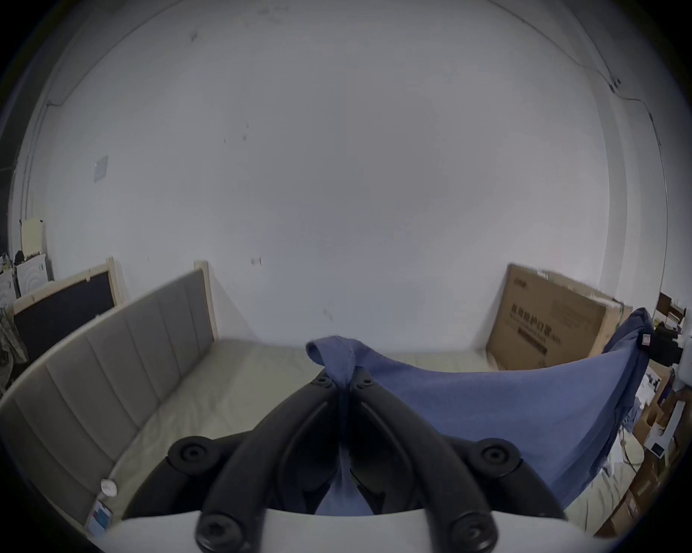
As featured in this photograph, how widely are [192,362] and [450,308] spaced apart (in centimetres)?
122.1

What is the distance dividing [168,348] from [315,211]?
794 millimetres

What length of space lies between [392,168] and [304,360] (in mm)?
908

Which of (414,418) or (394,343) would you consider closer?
(414,418)

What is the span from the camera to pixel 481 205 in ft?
2.73

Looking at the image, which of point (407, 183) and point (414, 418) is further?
point (407, 183)

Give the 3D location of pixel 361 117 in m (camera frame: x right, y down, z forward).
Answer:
(0.063, -0.671, 0.733)

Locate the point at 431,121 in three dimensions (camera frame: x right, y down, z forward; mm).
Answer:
(376, -687, 730)

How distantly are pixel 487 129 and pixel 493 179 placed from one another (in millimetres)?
261

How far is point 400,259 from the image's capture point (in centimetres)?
90.4

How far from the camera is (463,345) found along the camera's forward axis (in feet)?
3.39

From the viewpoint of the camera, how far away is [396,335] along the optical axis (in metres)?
1.00

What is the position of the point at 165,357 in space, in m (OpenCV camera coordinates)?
(-0.652, 0.292, 0.548)

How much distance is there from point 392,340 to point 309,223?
672 millimetres

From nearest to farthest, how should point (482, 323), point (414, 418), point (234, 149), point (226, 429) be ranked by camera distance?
point (414, 418) → point (226, 429) → point (234, 149) → point (482, 323)

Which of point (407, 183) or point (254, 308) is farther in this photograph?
point (254, 308)

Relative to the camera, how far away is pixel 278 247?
885 mm

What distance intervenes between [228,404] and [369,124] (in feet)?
3.93

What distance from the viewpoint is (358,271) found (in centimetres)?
91.6

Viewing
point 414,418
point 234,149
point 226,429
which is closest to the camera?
point 414,418

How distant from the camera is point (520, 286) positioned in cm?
83.5

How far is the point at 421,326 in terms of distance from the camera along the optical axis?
3.251 ft

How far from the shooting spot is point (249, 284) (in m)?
0.93
